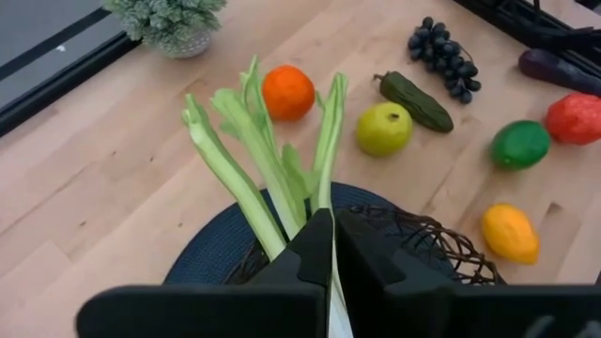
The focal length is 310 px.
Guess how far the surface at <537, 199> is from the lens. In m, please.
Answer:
0.435 m.
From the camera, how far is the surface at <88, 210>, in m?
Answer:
0.378 m.
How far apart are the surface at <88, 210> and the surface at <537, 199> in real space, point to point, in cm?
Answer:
61.1 cm.
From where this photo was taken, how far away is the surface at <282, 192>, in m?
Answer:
0.234 m.
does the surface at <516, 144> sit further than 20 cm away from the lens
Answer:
Yep.
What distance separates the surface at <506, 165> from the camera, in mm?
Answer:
415 mm.
